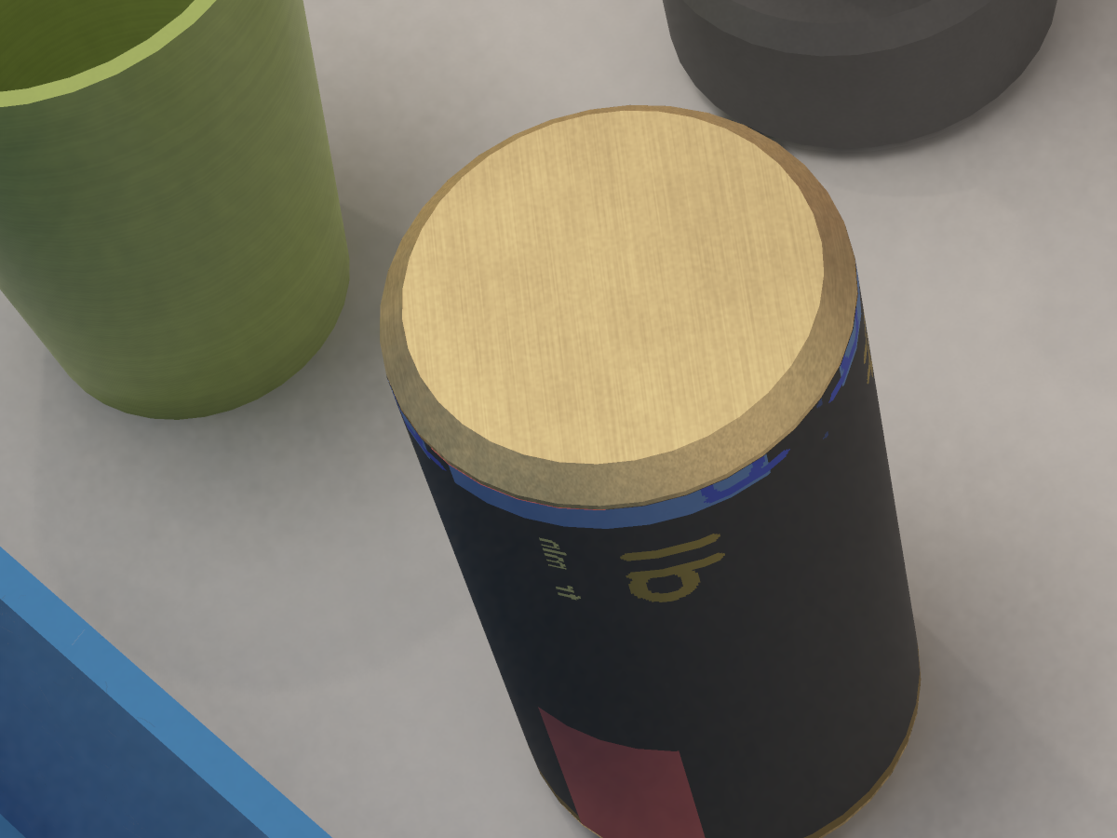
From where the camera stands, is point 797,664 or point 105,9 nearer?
point 797,664

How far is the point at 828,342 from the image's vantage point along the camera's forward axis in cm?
45.0

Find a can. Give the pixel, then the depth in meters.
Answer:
[663, 470], 0.443 meters

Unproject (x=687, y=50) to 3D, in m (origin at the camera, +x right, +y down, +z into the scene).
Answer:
(0.023, -0.067, 0.616)

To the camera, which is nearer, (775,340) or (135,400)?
(775,340)

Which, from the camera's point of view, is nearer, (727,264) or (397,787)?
(727,264)

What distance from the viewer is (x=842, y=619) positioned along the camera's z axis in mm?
494

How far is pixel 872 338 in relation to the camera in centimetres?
59.3

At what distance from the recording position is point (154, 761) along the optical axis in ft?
1.282

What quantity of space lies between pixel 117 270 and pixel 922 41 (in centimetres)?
14.5

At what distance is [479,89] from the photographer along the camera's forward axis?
25.09 inches

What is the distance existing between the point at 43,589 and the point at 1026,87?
11.04 inches

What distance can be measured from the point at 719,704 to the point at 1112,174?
158 mm

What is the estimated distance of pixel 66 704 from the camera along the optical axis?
1.352 ft

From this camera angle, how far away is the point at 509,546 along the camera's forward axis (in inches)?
18.24

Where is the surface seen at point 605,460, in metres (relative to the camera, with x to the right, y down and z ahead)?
(0.006, 0.005, 0.444)

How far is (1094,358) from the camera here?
583 millimetres

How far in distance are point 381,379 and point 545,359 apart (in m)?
0.155
